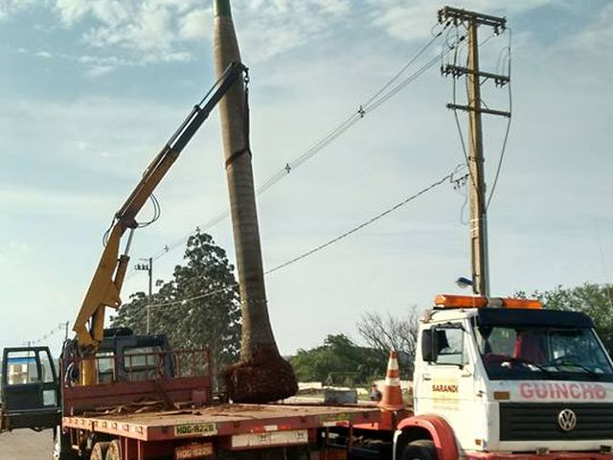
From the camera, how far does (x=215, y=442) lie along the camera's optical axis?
29.3 feet

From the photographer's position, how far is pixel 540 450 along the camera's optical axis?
829cm

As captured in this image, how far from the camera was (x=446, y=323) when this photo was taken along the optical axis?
30.3 ft

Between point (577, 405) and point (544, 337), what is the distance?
0.84 metres

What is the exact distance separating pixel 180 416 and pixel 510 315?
4320 millimetres

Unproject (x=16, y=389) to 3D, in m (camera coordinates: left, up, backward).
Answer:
(5.51, -3.03, -15.20)

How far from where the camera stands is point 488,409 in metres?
8.32

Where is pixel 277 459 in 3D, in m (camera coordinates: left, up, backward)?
(0.34, -2.68, -9.32)

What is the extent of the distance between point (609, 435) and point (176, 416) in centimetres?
520

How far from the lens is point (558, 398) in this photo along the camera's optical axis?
843 cm

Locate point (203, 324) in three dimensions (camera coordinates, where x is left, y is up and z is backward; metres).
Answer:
(6.64, -6.08, -51.50)

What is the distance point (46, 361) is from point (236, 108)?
6.39m

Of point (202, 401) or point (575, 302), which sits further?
point (575, 302)

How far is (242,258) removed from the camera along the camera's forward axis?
1633 cm

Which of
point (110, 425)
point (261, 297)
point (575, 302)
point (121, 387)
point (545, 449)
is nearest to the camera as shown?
point (545, 449)

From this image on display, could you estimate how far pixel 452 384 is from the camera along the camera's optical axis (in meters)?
8.95

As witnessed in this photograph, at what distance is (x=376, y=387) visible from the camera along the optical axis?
1155 cm

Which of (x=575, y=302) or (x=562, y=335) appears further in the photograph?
(x=575, y=302)

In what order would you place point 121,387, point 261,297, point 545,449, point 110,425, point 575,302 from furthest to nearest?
point 575,302 → point 261,297 → point 121,387 → point 110,425 → point 545,449

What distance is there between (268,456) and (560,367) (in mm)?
3463

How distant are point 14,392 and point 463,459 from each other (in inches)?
386

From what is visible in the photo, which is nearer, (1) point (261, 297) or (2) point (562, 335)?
(2) point (562, 335)

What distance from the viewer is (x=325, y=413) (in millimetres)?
9367
